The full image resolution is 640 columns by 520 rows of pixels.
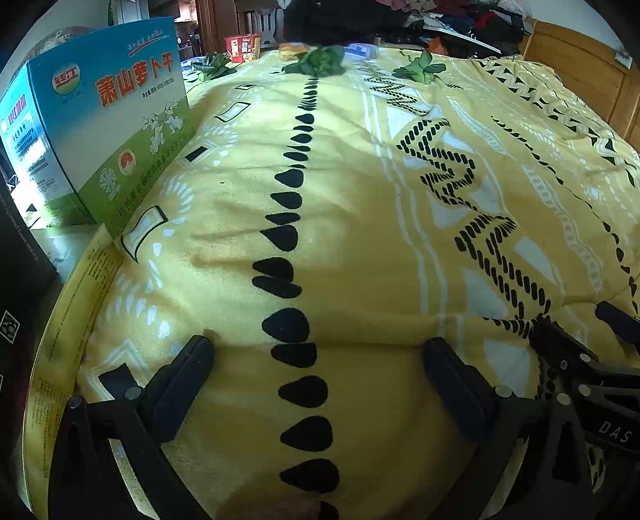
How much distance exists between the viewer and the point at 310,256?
12.1 centimetres

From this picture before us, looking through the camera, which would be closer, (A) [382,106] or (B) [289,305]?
(B) [289,305]

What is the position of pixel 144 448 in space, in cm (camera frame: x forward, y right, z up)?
(3.6, -4.3, -4.5)

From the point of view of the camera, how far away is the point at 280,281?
4.12 inches

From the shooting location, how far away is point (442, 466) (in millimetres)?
62

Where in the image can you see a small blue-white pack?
(361, 49)

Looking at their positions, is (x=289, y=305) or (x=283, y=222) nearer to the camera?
(x=289, y=305)

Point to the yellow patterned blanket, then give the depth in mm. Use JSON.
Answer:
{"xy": [361, 224], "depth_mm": 138}

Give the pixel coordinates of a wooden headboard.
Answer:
(585, 74)

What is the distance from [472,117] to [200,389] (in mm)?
424

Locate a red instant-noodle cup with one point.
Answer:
(241,47)

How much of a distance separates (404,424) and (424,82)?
0.61 meters

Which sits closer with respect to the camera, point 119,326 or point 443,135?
point 119,326

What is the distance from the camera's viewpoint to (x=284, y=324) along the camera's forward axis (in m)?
0.09

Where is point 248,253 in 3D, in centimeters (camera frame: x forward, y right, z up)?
(11.1, -3.2, 0.3)

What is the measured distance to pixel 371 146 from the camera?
20.6cm

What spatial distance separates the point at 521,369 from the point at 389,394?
0.07 m

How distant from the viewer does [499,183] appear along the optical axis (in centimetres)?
17.1

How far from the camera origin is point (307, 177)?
16.5 cm

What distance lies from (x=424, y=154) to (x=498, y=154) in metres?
0.09

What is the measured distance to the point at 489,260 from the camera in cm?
11.9
